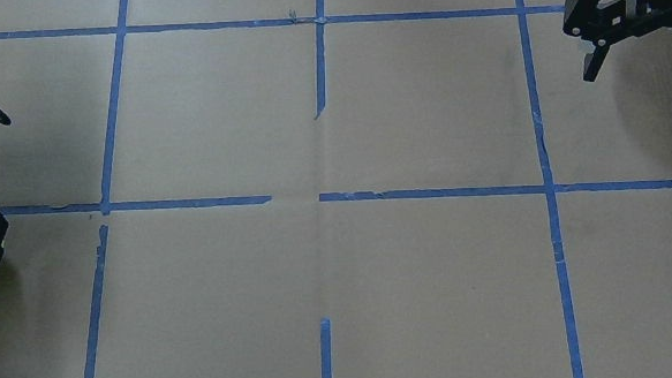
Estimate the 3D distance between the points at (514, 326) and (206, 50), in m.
0.48
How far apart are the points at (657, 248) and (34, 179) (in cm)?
68.2
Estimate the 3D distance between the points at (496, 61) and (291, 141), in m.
0.26
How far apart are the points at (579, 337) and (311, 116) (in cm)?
37.5
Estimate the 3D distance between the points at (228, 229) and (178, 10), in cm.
30.4
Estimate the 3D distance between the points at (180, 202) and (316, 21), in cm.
28.3
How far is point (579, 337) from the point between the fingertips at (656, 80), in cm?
33.4
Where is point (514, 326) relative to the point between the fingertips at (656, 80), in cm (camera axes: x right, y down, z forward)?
-3.0, 20.7, 26.1
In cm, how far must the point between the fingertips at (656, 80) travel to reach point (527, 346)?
33.5
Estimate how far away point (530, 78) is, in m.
0.94
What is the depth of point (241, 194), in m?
0.89
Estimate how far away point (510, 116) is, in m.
0.91
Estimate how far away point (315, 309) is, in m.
0.83
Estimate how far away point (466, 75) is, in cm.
94.1
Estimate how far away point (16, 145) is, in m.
0.94
